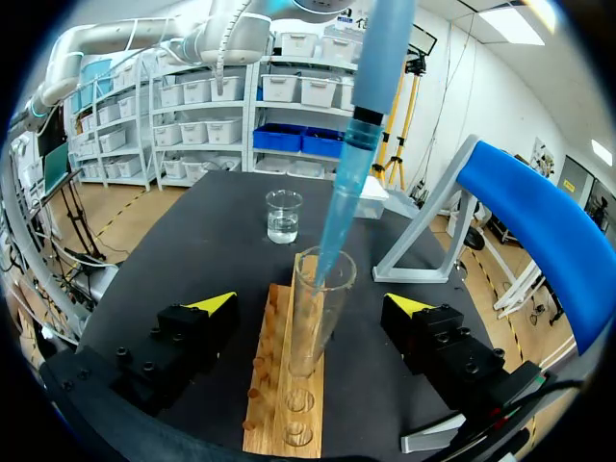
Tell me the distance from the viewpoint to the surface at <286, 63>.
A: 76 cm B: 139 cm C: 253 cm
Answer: B
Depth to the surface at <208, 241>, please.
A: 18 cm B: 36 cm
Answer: B
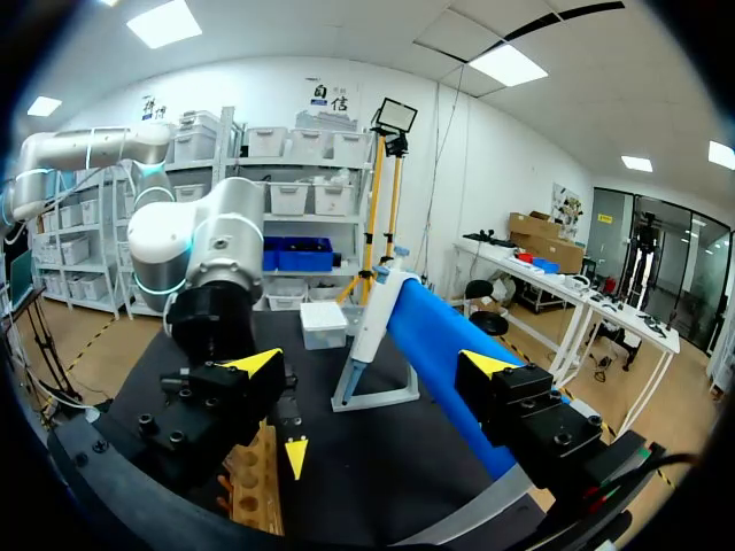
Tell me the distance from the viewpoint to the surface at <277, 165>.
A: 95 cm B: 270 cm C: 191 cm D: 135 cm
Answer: C
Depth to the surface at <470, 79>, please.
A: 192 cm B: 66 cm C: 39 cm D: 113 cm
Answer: A
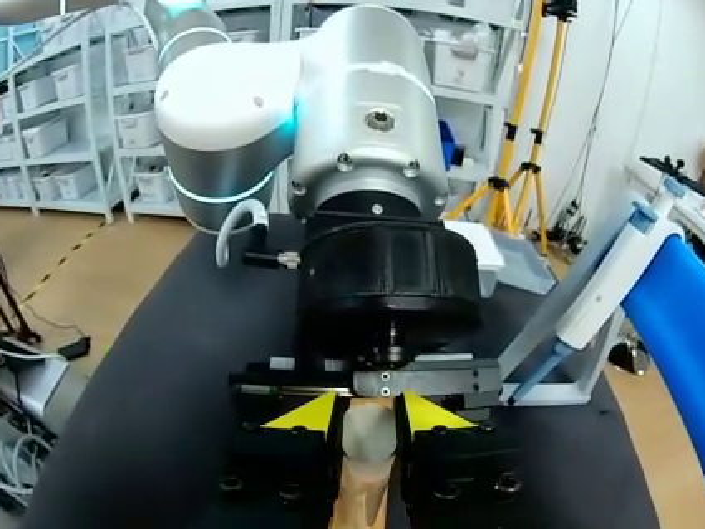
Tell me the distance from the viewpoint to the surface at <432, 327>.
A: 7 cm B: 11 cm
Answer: B
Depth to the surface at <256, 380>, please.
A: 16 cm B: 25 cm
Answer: A
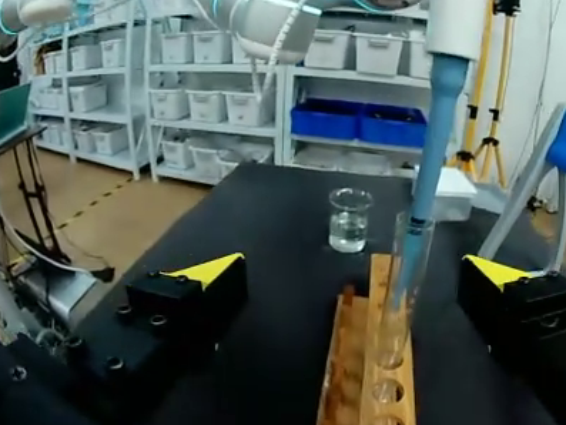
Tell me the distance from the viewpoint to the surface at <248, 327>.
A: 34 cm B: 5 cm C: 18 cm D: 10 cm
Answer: A
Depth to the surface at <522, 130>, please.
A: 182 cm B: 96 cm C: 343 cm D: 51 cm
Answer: A
